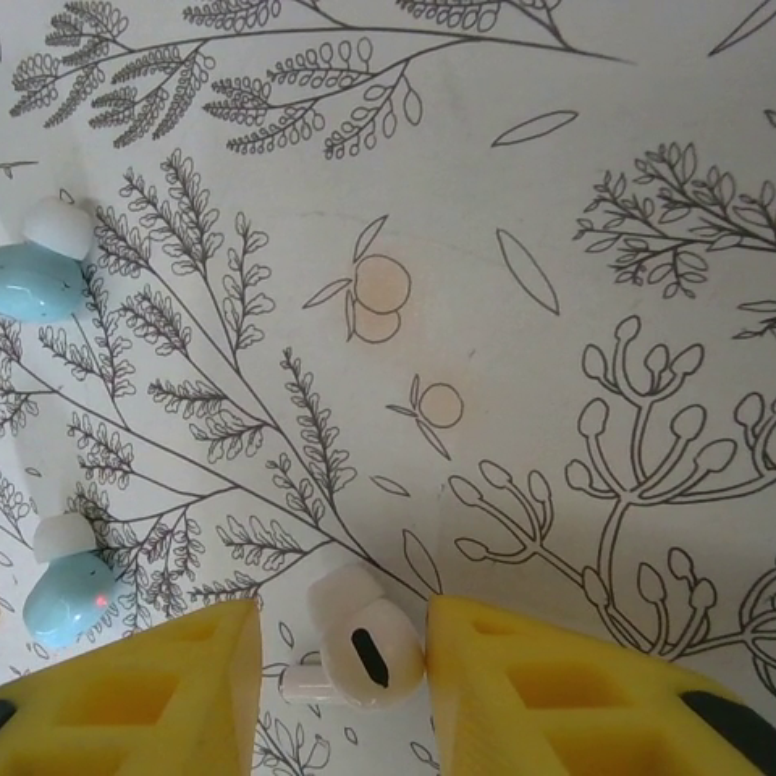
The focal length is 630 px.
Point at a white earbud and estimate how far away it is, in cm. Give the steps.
Pixel: (362, 645)
Edge pixels: (350, 703), (360, 568)
Size in pixels = √((360 − 350)² + (703 − 568)²) = 135 px
Actual size ≈ 2.0 cm
Distance = focal length × actual size ÷ size in pixels = 630 × 2.0 ÷ 135 = 9.3 cm
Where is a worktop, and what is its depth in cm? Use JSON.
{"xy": [623, 243], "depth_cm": 8.0}
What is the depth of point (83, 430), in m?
0.13
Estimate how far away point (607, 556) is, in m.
0.09
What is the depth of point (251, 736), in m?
0.09
